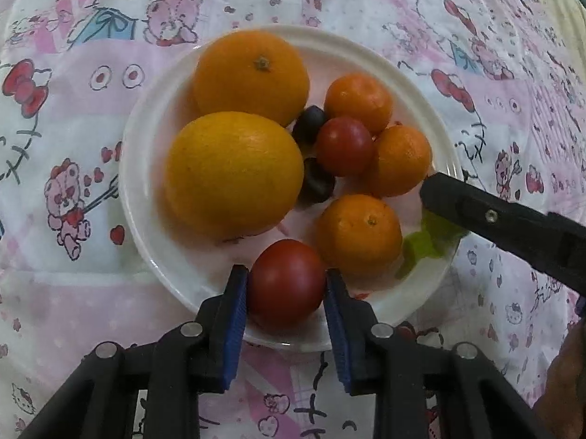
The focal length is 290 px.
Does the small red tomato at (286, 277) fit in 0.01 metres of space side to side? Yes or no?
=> No
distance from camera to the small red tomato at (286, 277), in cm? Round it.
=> 11 centimetres
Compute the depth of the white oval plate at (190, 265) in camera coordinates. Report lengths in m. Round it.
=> 0.12 metres
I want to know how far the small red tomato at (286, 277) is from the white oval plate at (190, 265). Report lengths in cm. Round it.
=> 5 centimetres
